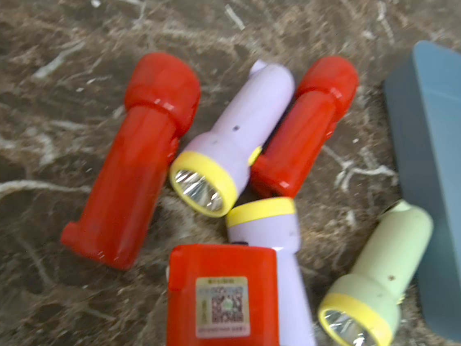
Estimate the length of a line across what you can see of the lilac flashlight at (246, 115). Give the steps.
Physical span ≈ 12.2 cm
Opposite edges: (190, 205), (278, 64)
Span in the image = √((278 - 190)² + (205 - 64)²) = 166 px
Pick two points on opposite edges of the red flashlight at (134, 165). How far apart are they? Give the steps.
Physical span ≈ 12.0 cm
Opposite edges: (93, 259), (180, 60)
Span in the image = √((180 - 93)² + (259 - 60)²) = 217 px
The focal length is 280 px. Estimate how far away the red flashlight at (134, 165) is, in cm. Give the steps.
Depth = focal length × physical span / span in the image = 280 × 12.0 / 217 = 15.5 cm
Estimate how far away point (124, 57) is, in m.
0.21
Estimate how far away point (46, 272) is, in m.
0.16
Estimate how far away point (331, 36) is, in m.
0.29
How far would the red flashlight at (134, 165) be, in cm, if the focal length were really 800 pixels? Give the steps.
Depth = focal length × physical span / span in the image = 800 × 12.0 / 217 = 44.2 cm
